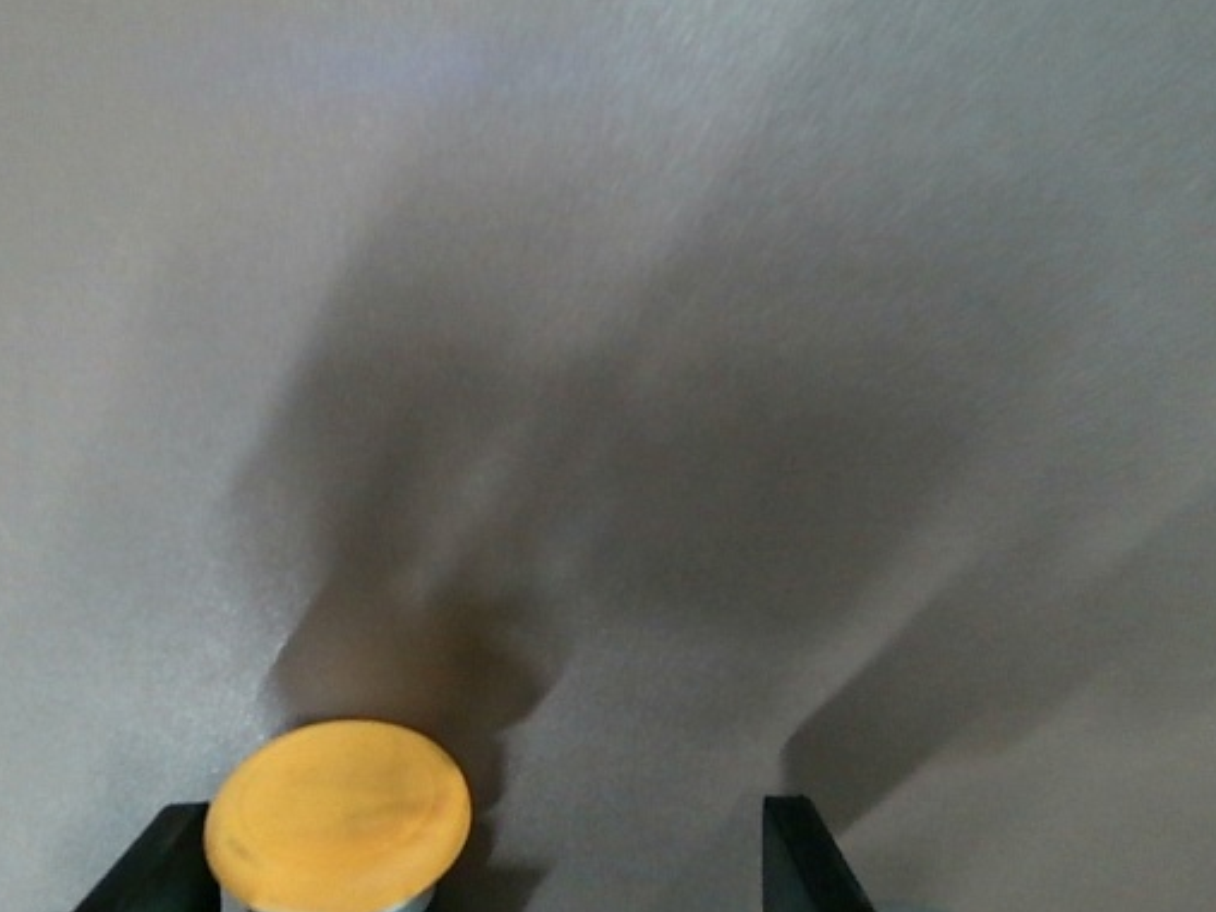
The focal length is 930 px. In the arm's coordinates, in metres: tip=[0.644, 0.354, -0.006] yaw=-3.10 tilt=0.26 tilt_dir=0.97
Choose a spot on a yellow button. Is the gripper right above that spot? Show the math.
Yellow button: pixel (346, 812)
Going straight down, the gripper lands at: (491, 816)
Error right in the image ~ -0.014 m
Error up in the image ~ 0.021 m
Image right, in the arm's axes = (cos(yaw), sin(yaw)) = (cos(-3.10), sin(-3.10)) = (-0.999, -0.042)
Image up, in the arm's axes = (-sin(yaw), cos(yaw)) = (0.042, -0.999)
Move = error right * image right + error up * image up = -0.014 * (-0.999, -0.042) + 0.021 * (0.042, -0.999) = (0.015, -0.020) m
Goal = tip + move = (0.644, 0.354) + (0.015, -0.020) = (0.659, 0.334) m
Length of the move = sqrt(0.015**2 + (-0.020)**2) = 0.025 m
Lined up (within 0.02 m)? 0.025 >= 0.02, so no
